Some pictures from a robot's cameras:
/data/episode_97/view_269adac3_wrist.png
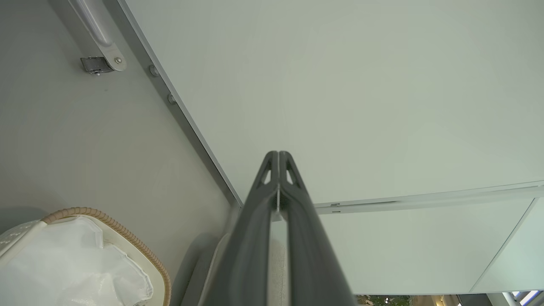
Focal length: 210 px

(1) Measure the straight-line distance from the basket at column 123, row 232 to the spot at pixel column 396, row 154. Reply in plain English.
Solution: Between the basket at column 123, row 232 and the spot at pixel column 396, row 154, the distance is 71.8 cm.
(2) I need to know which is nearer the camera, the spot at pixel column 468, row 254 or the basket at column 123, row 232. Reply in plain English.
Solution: Depth-wise, of the spot at pixel column 468, row 254 and the basket at column 123, row 232, the nearer is the basket at column 123, row 232.
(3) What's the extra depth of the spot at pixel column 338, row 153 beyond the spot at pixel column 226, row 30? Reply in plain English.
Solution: Along the optical axis, the spot at pixel column 338, row 153 is offset behind the spot at pixel column 226, row 30 by 17.7 cm.
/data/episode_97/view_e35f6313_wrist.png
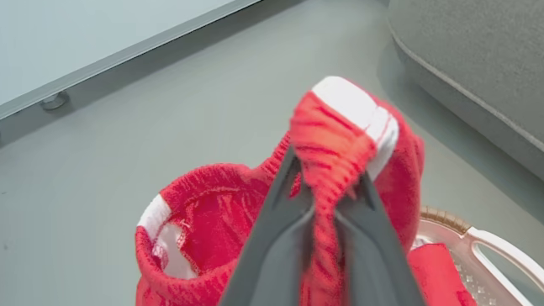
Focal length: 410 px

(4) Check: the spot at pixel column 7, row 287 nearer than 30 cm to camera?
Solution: nope
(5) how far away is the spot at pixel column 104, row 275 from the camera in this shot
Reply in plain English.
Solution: The image puts the spot at pixel column 104, row 275 at a depth of 48.0 cm.
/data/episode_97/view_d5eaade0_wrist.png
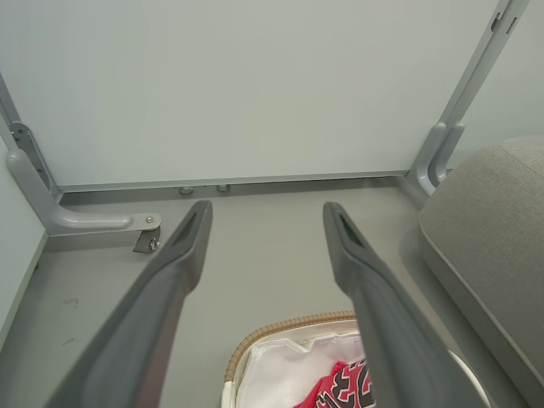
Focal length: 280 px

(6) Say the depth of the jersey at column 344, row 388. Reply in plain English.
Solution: The depth of the jersey at column 344, row 388 is 37.3 cm.
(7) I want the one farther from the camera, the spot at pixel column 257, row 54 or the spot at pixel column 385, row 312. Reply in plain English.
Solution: Ranking the spot at pixel column 257, row 54 and the spot at pixel column 385, row 312 by depth, the farther comes out as the spot at pixel column 257, row 54.
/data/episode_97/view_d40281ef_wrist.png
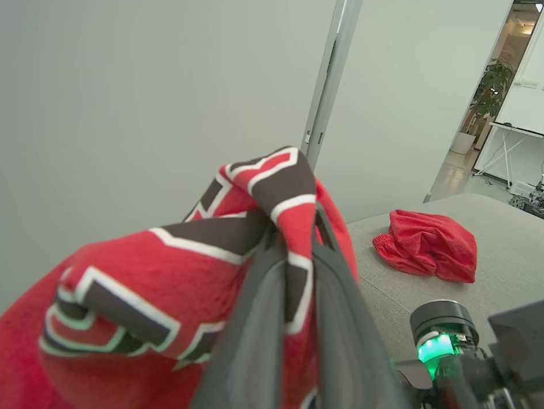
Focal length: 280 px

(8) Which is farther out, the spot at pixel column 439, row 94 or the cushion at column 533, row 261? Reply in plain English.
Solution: Between the spot at pixel column 439, row 94 and the cushion at column 533, row 261, the more distant from the lens is the spot at pixel column 439, row 94.
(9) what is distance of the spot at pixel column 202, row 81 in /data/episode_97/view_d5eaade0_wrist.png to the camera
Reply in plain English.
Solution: The z-distance from the camera to the spot at pixel column 202, row 81 in /data/episode_97/view_d5eaade0_wrist.png is 51.0 cm.
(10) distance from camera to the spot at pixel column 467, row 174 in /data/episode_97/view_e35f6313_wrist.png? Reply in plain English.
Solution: Along the camera's viewing axis, the spot at pixel column 467, row 174 in /data/episode_97/view_e35f6313_wrist.png is 51.2 cm out.
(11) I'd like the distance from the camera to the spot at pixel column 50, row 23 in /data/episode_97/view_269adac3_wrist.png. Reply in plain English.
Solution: The spot at pixel column 50, row 23 in /data/episode_97/view_269adac3_wrist.png appears at a camera distance of 39.1 cm.
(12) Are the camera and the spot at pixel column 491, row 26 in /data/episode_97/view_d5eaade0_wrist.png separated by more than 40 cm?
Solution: yep
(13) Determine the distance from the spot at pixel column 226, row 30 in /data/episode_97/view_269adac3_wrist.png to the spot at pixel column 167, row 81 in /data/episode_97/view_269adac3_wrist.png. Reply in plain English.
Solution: Measured in 3D, the distance from the spot at pixel column 226, row 30 in /data/episode_97/view_269adac3_wrist.png to the spot at pixel column 167, row 81 in /data/episode_97/view_269adac3_wrist.png is 23.8 cm.
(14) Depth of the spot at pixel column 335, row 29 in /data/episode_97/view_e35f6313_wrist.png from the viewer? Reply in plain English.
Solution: Looking through the camera, the spot at pixel column 335, row 29 in /data/episode_97/view_e35f6313_wrist.png is about 67.9 cm away.
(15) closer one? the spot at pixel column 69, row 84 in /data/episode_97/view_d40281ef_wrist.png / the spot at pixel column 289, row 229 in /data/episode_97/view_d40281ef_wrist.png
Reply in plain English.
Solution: Of the spot at pixel column 69, row 84 in /data/episode_97/view_d40281ef_wrist.png and the spot at pixel column 289, row 229 in /data/episode_97/view_d40281ef_wrist.png, the camera is closer to the spot at pixel column 289, row 229 in /data/episode_97/view_d40281ef_wrist.png.
